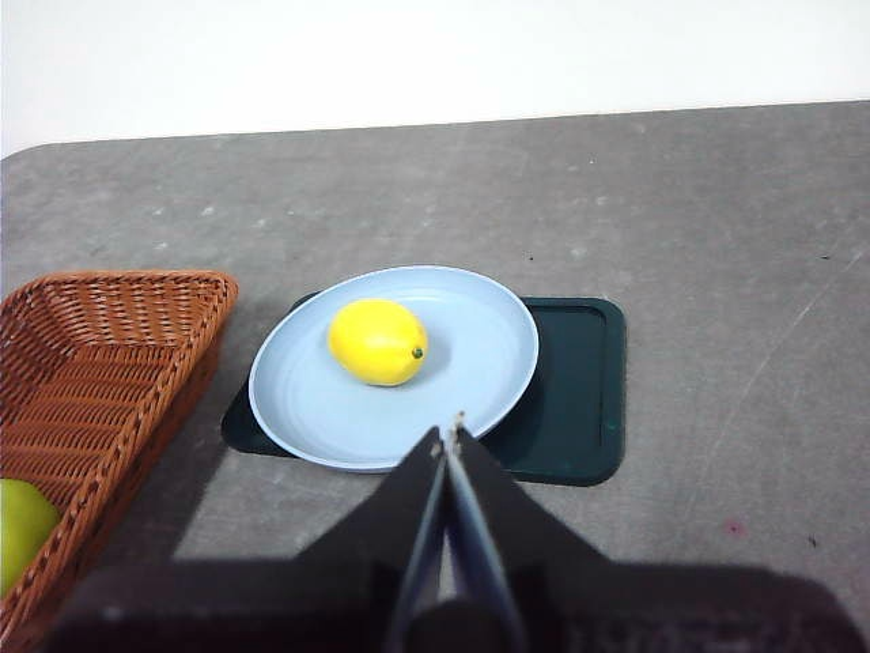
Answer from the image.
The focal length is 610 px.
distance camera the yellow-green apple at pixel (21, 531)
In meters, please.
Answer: 0.308m.
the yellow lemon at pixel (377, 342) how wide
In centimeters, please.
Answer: 6.5cm.
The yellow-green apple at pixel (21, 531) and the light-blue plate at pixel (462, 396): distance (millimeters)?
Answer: 251mm.
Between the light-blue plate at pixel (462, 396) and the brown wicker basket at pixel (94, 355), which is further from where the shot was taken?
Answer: The brown wicker basket.
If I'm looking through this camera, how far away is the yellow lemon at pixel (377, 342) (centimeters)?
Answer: 38.8cm.
